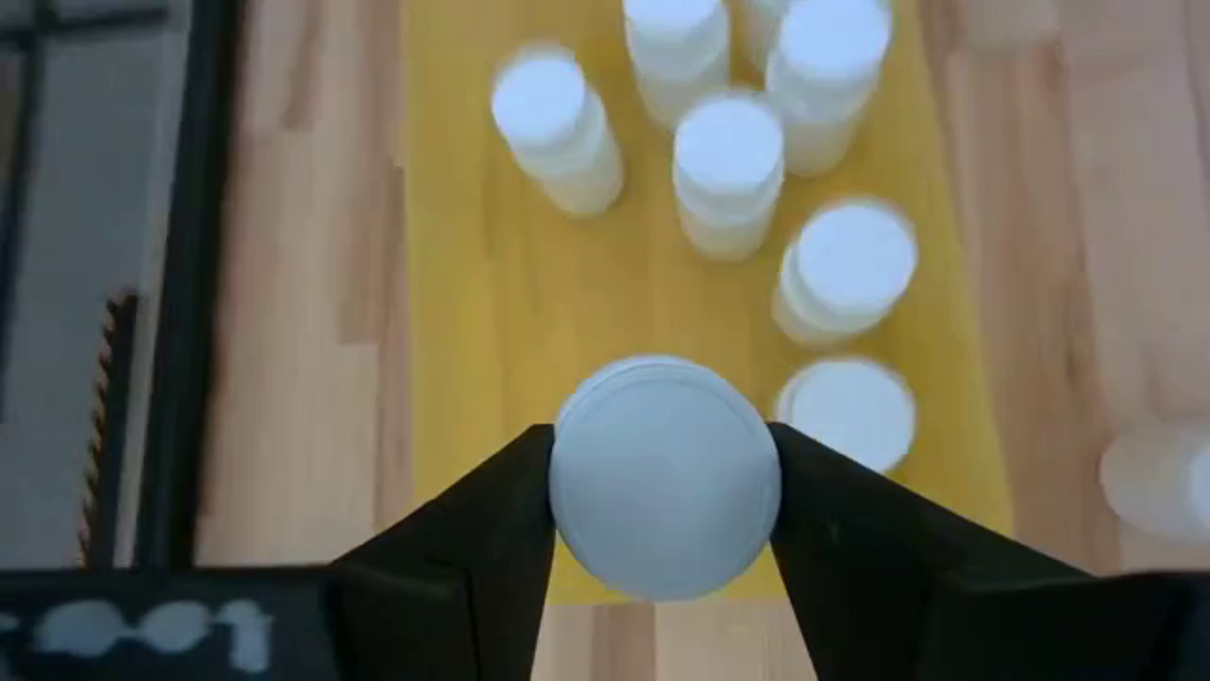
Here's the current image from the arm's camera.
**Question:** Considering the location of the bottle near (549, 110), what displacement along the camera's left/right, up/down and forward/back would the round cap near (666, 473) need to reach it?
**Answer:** Left by 0.030 m, up by 0.103 m, forward by 0.127 m.

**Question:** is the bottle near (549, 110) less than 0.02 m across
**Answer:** No.

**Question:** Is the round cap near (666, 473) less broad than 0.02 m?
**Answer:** No.

